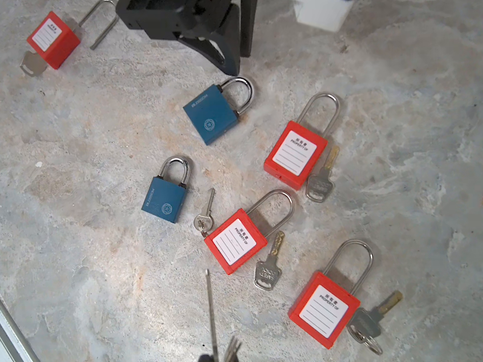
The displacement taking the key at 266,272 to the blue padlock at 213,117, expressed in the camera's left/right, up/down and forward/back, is 5.0 cm left, 14.1 cm up and 1.4 cm forward.
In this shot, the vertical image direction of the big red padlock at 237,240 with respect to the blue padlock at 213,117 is down.
